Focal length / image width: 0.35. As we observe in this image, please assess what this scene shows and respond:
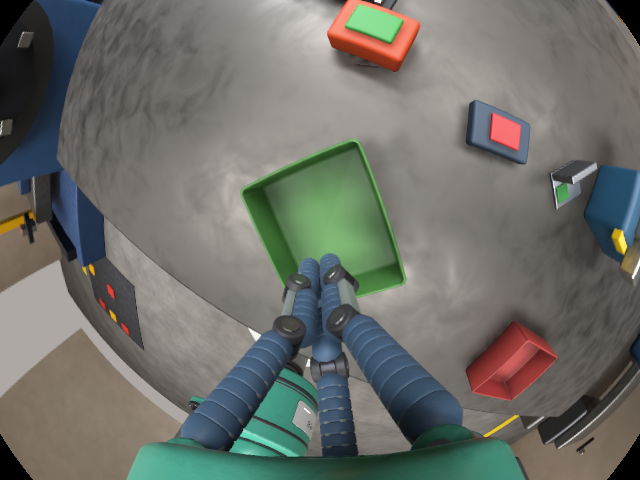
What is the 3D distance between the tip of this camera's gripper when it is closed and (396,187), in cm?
12.6

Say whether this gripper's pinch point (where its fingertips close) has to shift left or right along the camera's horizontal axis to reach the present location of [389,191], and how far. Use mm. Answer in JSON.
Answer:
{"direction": "right", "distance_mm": 71}

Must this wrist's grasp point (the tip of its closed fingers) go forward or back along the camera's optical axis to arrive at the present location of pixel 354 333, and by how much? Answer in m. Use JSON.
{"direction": "back", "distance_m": 0.088}

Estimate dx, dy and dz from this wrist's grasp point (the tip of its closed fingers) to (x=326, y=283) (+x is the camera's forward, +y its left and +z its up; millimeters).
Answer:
(-37, -3, 1)

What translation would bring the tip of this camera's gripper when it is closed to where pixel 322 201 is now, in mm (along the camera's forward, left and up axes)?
(73, -2, 67)

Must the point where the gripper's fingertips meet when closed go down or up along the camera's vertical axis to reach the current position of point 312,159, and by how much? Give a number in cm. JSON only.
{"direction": "up", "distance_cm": 9.8}

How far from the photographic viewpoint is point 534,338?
207 millimetres

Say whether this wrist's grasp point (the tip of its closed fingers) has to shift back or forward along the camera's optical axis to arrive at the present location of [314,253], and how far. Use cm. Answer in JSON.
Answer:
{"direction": "forward", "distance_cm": 9.4}

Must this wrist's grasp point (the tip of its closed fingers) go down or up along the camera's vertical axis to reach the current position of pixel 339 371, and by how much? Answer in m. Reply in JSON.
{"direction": "down", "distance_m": 0.037}

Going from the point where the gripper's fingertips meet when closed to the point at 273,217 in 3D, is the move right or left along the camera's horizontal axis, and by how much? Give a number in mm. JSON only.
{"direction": "left", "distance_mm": 53}

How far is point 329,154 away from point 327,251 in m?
0.107

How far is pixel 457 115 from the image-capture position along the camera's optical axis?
181 mm

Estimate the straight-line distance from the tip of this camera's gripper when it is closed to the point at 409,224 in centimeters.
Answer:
12.3

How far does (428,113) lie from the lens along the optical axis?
0.188m

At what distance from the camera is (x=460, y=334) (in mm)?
261

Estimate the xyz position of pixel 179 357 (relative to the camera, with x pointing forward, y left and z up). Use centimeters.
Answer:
(196.3, 158.9, -132.9)

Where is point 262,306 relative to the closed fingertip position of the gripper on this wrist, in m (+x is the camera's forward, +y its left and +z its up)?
(0.140, 0.083, -0.068)

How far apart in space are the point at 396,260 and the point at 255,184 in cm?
16.8

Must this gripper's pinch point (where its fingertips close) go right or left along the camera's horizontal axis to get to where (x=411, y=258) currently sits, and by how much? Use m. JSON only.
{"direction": "right", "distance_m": 0.103}

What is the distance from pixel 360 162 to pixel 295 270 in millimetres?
140
